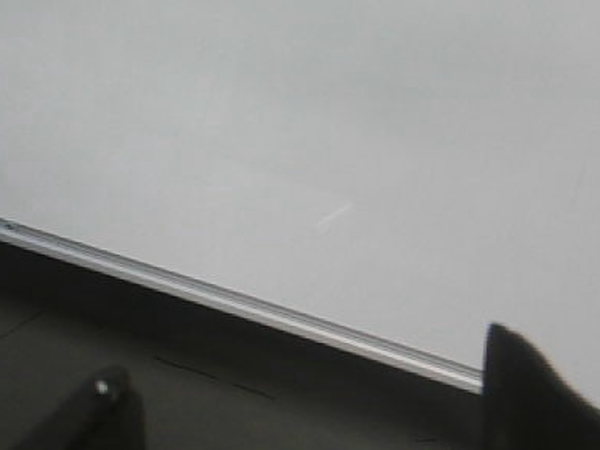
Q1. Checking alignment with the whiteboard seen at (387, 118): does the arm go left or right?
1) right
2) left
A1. 1)

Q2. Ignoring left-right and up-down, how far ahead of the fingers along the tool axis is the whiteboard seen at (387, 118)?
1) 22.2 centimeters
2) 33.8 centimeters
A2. 2)

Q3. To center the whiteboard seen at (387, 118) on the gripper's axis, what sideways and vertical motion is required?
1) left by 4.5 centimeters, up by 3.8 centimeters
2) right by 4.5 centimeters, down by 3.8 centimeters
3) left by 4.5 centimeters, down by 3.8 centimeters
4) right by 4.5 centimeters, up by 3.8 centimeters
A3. 2)

